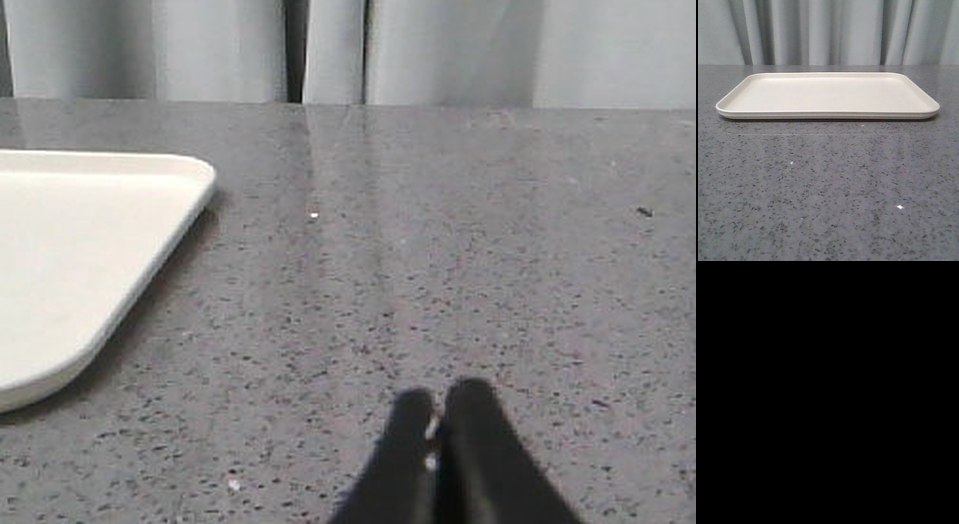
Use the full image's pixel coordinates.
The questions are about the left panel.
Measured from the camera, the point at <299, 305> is 36.8 centimeters away.
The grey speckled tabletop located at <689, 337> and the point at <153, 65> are 45.3 centimeters apart.
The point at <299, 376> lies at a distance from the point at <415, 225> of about 13.8 centimeters.
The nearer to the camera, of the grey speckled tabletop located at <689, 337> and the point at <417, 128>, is the grey speckled tabletop located at <689, 337>.
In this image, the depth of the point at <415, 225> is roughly 43.9 centimeters.
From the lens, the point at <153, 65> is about 66.8 centimeters away.
